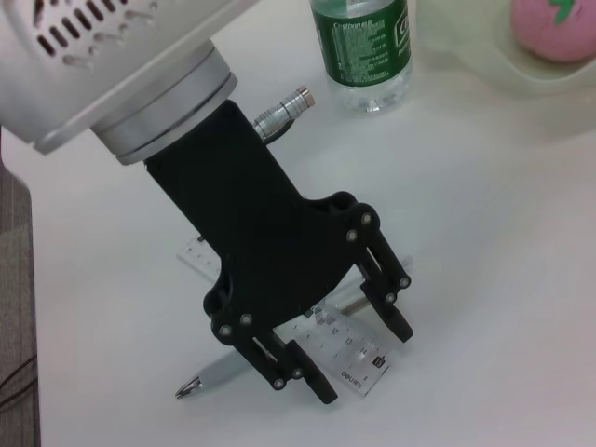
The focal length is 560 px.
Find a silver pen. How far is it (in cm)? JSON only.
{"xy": [220, 373], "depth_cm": 30.8}
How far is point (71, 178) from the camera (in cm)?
42.9
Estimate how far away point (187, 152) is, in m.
0.195
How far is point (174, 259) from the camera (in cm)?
36.5
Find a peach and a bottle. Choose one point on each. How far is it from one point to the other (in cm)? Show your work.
Peach: pixel (557, 29), depth ≈ 35.5 cm
Bottle: pixel (363, 47), depth ≈ 34.9 cm
Difference in the image plane ≈ 12.2 cm
Depth difference = 35.5 - 34.9 = 0.6 cm
Straight-line distance = √(difference in the image plane² + depth difference²) = √(12.2² + 0.6²) = 12.2 cm
